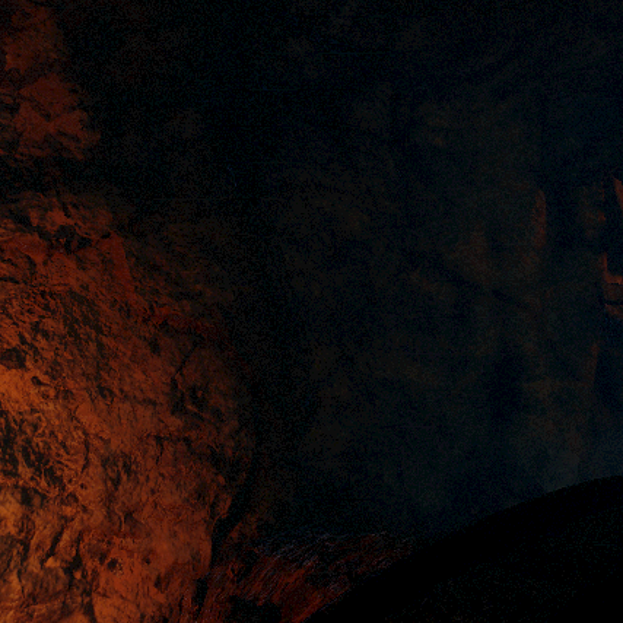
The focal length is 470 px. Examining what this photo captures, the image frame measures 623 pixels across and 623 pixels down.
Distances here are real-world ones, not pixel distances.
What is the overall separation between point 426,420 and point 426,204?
7.91 feet

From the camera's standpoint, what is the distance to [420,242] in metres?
5.25

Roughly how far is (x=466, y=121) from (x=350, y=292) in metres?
2.79

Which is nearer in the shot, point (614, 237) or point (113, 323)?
point (113, 323)

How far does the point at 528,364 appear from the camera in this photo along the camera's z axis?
5.46 metres

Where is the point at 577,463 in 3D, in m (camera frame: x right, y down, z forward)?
(2.89, 1.62, 5.42)

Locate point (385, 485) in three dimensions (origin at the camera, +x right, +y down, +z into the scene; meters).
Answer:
(0.58, 1.34, 3.85)

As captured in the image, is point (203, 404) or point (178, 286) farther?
point (178, 286)

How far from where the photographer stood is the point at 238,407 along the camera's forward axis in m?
3.81

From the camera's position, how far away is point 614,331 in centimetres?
600

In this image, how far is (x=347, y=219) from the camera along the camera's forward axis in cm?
494

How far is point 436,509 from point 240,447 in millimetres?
1936

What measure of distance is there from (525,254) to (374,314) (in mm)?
2183

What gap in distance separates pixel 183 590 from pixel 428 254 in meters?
3.84

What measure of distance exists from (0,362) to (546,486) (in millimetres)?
5418

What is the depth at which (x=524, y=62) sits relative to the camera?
16.6 feet

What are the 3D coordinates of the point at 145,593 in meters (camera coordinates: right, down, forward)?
(-1.17, 1.94, 3.43)

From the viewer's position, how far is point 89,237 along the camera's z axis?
154 inches

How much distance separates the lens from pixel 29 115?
3882 mm

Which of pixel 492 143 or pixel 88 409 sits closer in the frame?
pixel 88 409

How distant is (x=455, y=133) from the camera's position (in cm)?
566
